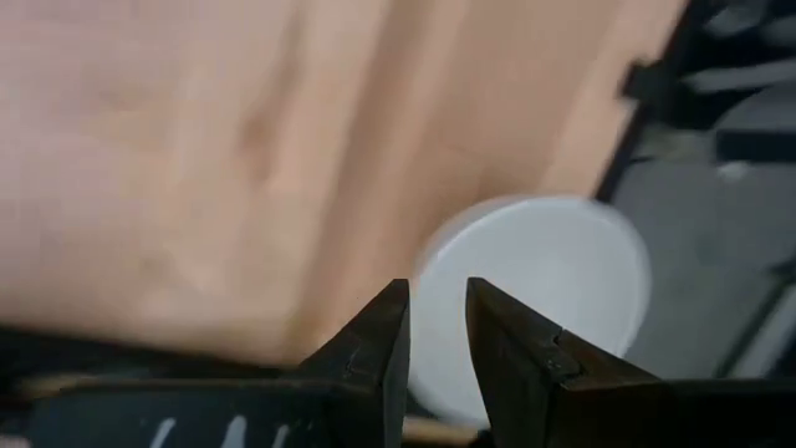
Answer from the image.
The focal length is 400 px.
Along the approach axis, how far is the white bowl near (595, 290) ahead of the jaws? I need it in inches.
4.8 in.

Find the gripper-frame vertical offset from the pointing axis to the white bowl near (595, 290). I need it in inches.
2.5 in down.

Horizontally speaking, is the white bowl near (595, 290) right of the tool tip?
Yes.

